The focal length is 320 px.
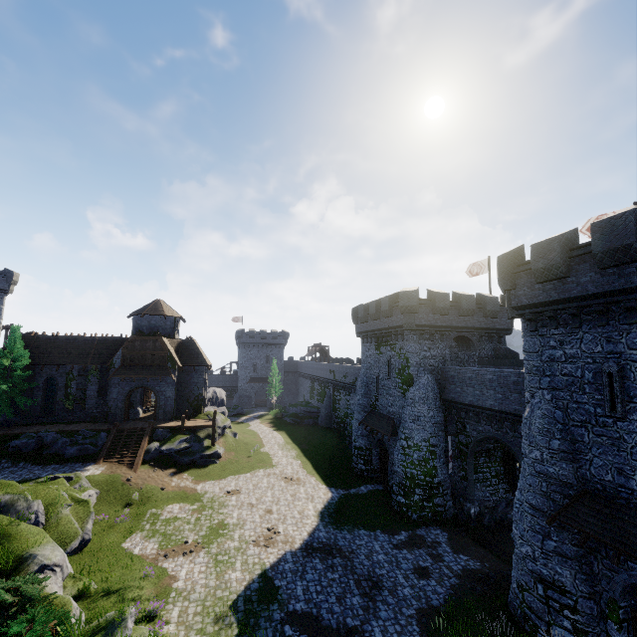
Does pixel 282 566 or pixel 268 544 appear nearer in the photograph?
pixel 282 566

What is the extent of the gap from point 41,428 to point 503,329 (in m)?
43.5

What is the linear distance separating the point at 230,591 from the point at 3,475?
21320mm

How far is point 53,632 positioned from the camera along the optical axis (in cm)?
1050

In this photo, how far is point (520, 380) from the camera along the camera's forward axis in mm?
19266

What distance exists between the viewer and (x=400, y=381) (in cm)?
2698

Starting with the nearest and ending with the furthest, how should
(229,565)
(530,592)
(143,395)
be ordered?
1. (530,592)
2. (229,565)
3. (143,395)

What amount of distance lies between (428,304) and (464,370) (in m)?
5.87

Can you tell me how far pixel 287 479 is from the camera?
29.2 metres

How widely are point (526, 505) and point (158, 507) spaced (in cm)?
2347

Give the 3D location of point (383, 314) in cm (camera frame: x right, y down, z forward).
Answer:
(585, -40, 2859)

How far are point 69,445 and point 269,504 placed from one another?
1848 cm

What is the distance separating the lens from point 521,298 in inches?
621

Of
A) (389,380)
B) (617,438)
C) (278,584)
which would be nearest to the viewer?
(617,438)

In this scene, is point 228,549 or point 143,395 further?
point 143,395

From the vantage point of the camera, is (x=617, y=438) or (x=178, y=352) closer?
(x=617, y=438)

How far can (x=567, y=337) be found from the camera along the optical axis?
46.0 ft

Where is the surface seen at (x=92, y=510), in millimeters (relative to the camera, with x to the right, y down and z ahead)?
(-14041, 11881, 19750)

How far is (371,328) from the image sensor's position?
31.6m

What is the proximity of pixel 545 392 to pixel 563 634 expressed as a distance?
941cm

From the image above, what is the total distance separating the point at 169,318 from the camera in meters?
38.9

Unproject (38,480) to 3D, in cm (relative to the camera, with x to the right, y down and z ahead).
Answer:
(-1972, 1139, 2242)

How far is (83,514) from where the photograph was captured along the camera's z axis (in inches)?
762
